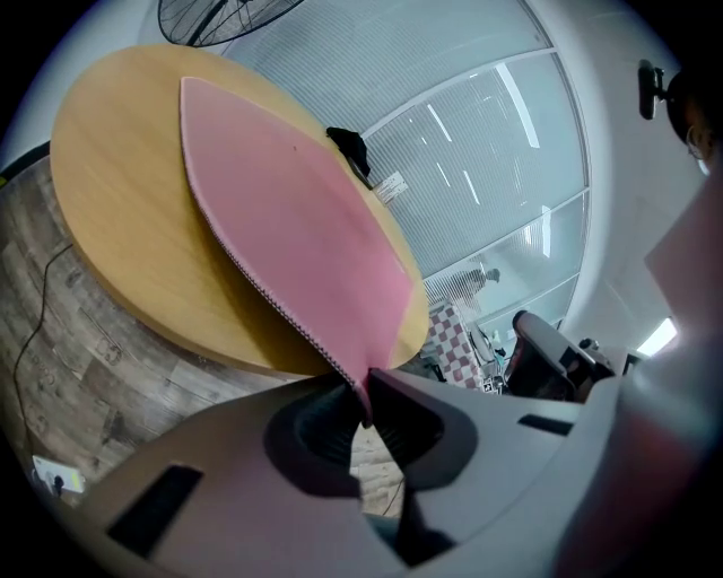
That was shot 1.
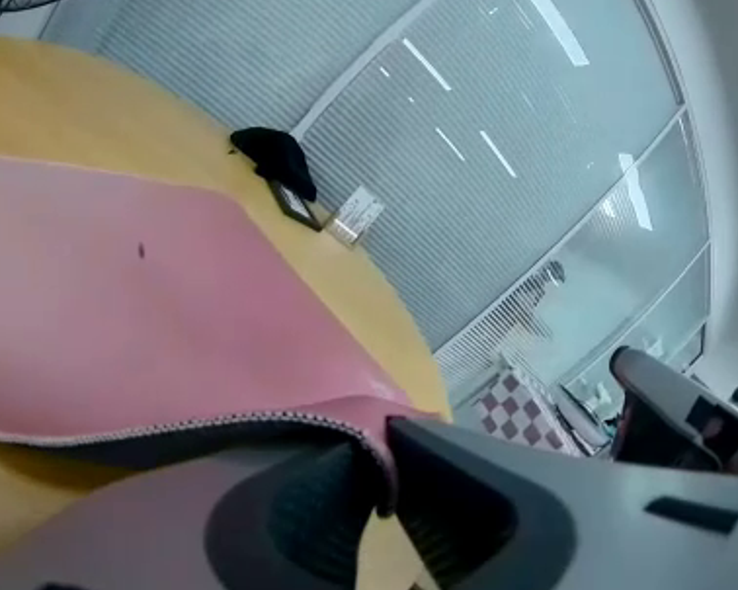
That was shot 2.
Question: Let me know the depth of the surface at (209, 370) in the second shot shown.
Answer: about 20.0 centimetres

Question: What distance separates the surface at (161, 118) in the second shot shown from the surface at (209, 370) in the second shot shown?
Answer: about 50.3 centimetres

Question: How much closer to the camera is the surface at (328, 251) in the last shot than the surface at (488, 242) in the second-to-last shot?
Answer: 46.3 centimetres

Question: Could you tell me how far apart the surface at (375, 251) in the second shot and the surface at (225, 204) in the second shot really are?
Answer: about 72.5 centimetres

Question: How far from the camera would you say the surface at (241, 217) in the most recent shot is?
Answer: about 40.8 centimetres

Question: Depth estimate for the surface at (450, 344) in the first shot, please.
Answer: about 118.3 centimetres

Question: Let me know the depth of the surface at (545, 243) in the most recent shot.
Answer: about 116.0 centimetres

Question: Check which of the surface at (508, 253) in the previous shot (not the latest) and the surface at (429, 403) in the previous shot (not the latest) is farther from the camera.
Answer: the surface at (508, 253) in the previous shot (not the latest)

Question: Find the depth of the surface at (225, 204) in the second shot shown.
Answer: about 39.7 centimetres

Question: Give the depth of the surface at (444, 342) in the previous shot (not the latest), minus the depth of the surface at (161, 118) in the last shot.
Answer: 80.0 centimetres

